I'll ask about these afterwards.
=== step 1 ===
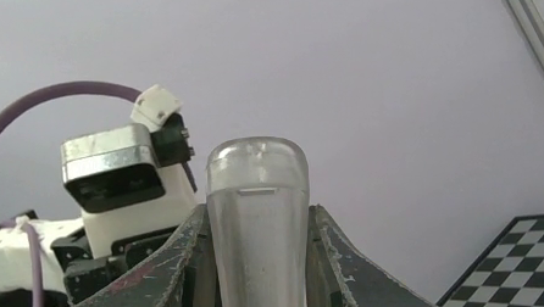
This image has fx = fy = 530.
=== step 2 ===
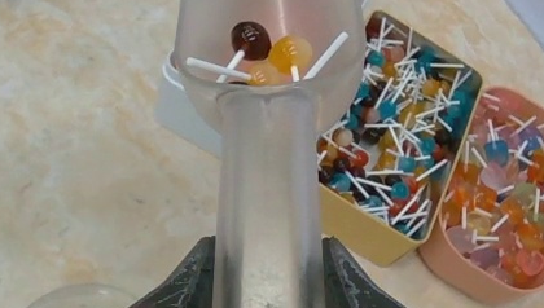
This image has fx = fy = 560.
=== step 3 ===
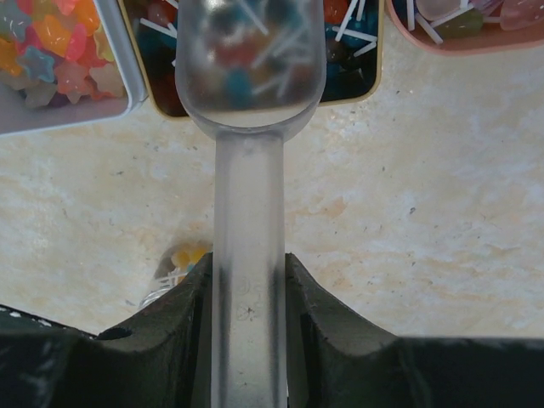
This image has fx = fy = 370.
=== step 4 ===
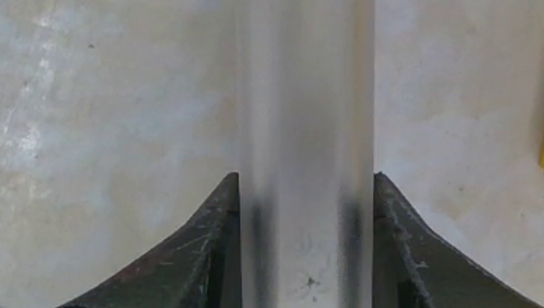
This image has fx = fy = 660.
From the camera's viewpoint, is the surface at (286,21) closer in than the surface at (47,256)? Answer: Yep.
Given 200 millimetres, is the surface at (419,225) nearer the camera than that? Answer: Yep.
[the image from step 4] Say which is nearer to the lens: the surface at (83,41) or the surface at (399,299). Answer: surface at (399,299)
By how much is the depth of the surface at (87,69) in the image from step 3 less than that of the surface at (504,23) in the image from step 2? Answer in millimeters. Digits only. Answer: 402
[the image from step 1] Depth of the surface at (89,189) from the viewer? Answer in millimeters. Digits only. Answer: 252
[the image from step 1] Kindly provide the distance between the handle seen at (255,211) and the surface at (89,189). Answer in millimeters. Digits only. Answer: 150
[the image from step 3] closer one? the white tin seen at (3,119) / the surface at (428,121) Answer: white tin seen at (3,119)
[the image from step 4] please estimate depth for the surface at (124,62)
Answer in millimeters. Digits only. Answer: 159
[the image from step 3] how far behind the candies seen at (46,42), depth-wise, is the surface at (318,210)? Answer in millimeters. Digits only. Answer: 81
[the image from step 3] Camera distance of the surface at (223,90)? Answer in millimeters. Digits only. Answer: 120
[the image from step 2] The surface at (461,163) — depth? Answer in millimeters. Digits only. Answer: 440
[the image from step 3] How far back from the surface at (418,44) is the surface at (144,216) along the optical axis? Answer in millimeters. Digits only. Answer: 129
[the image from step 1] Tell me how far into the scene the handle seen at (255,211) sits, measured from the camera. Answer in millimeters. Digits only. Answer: 126
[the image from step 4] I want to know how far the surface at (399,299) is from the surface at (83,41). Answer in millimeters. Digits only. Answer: 105
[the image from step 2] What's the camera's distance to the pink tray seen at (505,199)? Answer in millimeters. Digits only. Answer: 430
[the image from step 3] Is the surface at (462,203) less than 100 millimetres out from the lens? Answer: Nope.
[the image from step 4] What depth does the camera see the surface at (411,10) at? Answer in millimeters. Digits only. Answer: 161
